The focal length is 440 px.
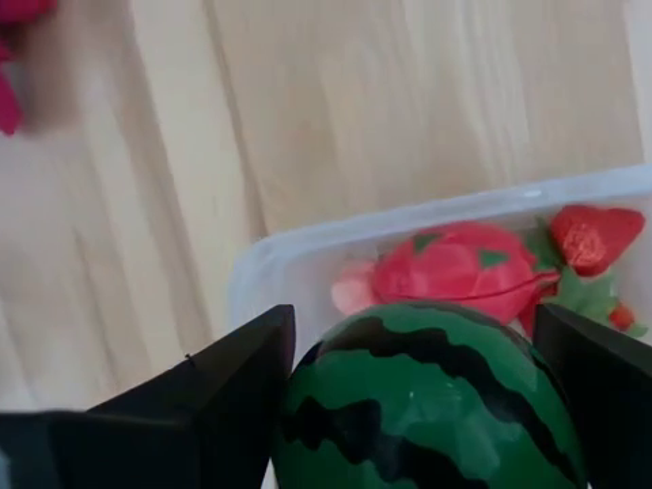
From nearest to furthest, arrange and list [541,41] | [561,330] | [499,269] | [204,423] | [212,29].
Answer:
[204,423] → [561,330] → [499,269] → [541,41] → [212,29]

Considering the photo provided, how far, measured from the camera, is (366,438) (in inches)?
2.66

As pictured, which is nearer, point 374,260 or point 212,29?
point 374,260

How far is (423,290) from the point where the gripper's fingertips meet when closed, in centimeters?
7.0

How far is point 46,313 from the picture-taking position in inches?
11.39

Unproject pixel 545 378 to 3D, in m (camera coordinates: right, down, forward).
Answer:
(0.039, 0.024, 0.075)

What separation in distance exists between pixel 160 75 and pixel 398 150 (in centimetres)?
13.5

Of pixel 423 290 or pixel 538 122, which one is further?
pixel 538 122

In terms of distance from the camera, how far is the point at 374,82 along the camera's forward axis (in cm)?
21.4

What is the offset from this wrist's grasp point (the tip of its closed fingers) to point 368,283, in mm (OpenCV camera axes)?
(-2, -1, 95)

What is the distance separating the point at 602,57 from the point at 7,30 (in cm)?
31.5

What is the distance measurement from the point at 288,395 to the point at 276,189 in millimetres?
165

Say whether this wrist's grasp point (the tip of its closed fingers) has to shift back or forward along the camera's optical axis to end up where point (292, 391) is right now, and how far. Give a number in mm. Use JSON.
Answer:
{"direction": "back", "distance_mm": 25}

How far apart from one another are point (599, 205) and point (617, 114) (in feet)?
0.137

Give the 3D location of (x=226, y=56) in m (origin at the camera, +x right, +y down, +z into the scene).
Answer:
(-0.051, -0.098, 0.234)

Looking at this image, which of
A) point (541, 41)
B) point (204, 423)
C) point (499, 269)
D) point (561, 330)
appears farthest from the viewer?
point (541, 41)

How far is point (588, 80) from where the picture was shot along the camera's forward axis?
187mm

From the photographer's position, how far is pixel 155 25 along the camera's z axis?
0.242 meters

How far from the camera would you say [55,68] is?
0.262 meters

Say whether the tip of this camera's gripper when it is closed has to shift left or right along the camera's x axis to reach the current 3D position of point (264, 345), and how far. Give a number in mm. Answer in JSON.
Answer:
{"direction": "left", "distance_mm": 33}

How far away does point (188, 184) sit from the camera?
250mm

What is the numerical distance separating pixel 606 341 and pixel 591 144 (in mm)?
150

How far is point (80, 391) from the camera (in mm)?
291

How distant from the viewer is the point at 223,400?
69 mm

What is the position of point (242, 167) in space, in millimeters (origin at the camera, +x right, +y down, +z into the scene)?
(-44, -41, 240)

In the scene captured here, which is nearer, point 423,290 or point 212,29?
point 423,290

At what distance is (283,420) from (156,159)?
20.8cm
